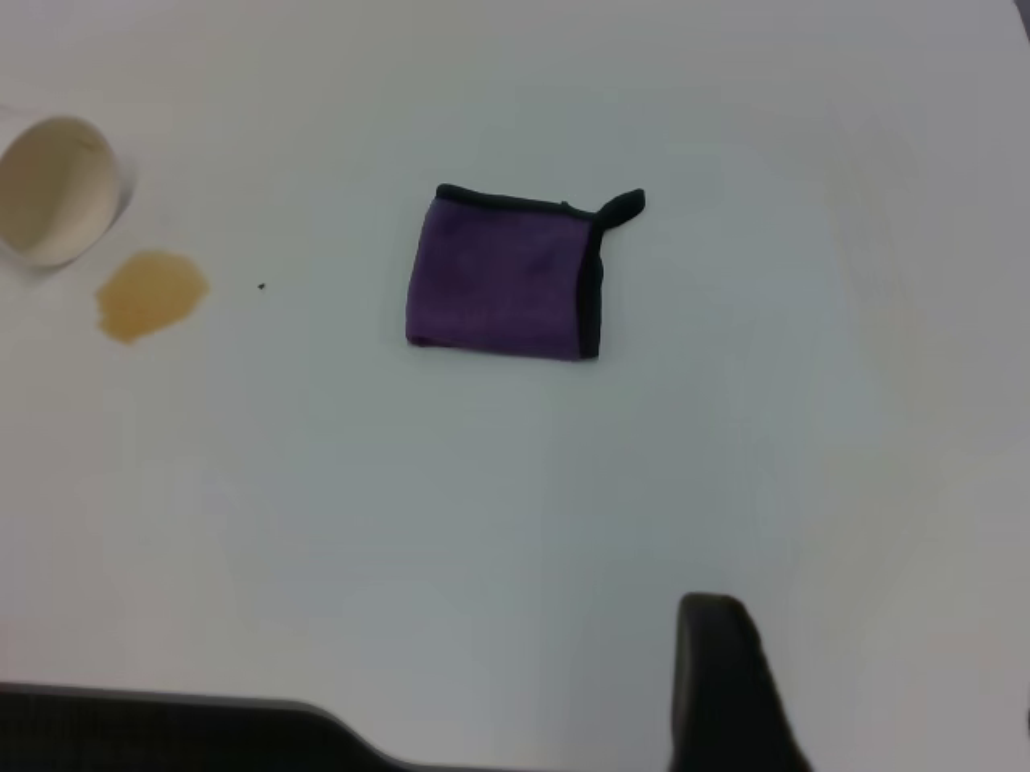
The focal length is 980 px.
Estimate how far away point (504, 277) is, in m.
0.587
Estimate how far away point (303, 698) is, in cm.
46.6
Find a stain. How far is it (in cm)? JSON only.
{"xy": [150, 295], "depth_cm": 59.3}
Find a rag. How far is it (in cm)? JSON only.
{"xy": [502, 272], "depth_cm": 59.0}
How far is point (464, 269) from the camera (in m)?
0.590
